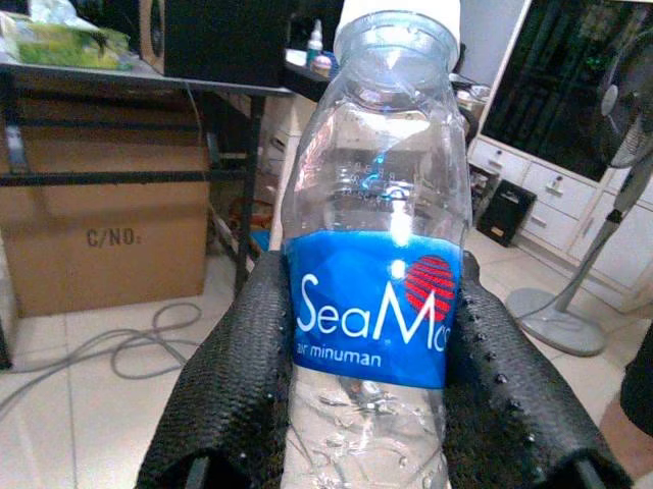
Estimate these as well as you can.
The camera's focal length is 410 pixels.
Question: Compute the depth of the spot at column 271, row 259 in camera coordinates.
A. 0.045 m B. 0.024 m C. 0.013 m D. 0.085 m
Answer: D

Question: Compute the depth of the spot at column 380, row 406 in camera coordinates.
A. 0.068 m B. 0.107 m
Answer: A

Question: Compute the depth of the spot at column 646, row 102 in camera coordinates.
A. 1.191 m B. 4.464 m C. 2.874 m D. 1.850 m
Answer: A

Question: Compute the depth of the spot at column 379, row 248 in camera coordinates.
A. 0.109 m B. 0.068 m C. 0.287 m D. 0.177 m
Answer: B

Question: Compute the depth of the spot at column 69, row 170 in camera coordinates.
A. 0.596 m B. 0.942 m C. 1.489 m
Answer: B

